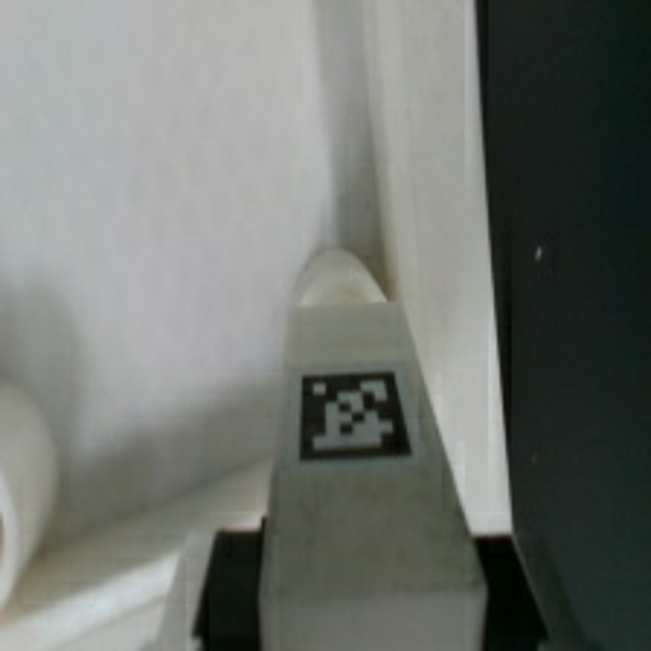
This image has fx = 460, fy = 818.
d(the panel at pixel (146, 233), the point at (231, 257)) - 28 mm
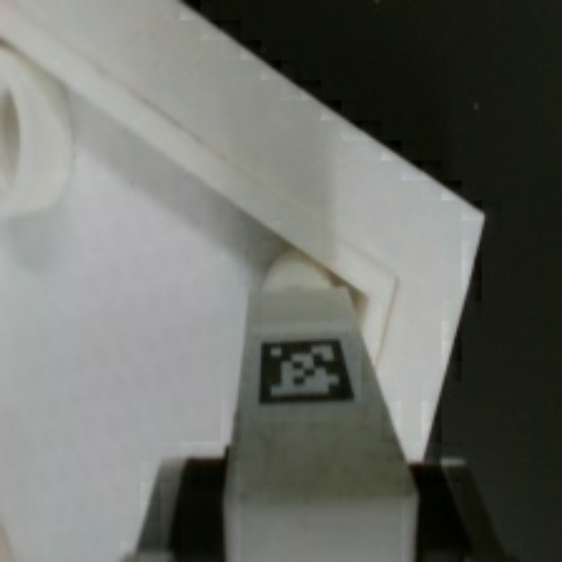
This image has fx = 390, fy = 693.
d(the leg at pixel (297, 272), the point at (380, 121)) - 47 mm
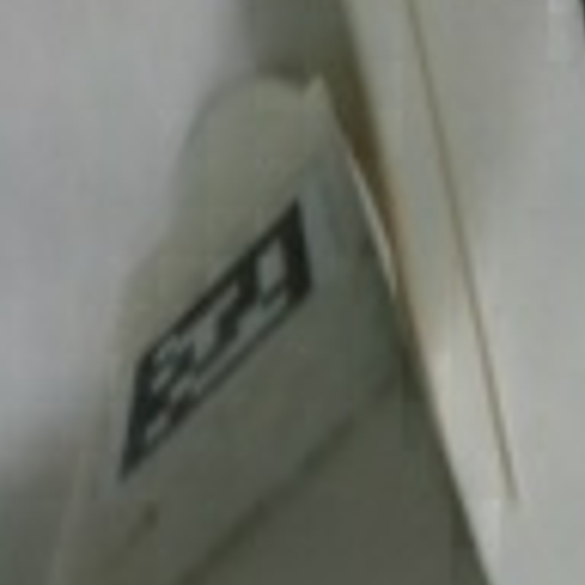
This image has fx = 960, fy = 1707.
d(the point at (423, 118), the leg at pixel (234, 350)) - 49 mm
